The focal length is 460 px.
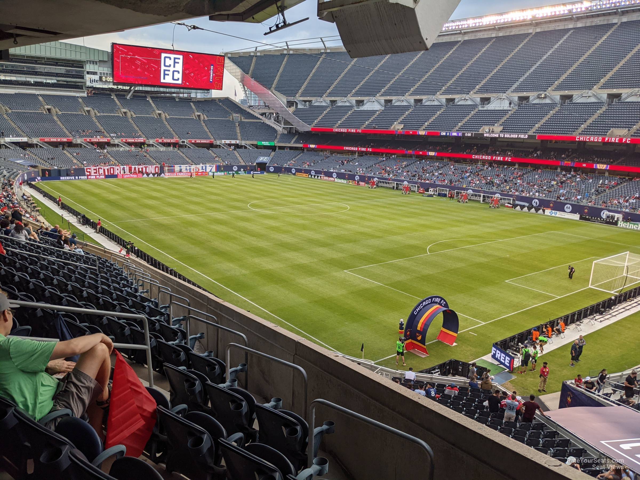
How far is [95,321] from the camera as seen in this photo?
25.8 ft

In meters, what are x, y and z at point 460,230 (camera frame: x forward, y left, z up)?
(40.06, -12.38, 0.83)

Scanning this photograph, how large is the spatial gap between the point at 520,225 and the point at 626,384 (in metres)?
31.2

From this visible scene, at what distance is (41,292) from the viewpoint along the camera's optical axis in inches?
358

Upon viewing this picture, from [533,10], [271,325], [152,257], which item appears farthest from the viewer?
[533,10]

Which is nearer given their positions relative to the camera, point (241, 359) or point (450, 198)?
point (241, 359)

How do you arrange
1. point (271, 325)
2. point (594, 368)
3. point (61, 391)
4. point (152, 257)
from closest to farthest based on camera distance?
point (61, 391)
point (271, 325)
point (594, 368)
point (152, 257)

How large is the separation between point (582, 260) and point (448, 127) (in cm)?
4131

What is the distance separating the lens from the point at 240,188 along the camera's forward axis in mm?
60531

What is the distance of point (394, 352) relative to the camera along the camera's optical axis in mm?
18656

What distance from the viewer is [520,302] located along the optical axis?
950 inches

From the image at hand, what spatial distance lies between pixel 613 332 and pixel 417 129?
2214 inches

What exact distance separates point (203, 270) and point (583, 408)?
20.5m

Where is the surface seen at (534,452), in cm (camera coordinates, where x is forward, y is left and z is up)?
(394, -185, -184)

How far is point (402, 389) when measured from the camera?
5191mm

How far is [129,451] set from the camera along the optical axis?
429 centimetres

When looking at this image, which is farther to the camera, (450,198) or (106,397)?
(450,198)

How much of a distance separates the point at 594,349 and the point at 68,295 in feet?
65.7

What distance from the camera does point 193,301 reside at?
10.8m

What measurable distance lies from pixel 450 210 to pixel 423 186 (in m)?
14.4

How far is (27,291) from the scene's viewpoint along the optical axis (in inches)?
370

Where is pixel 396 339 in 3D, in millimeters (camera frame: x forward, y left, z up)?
(19688, -3311, -4278)

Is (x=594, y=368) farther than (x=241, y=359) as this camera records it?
Yes
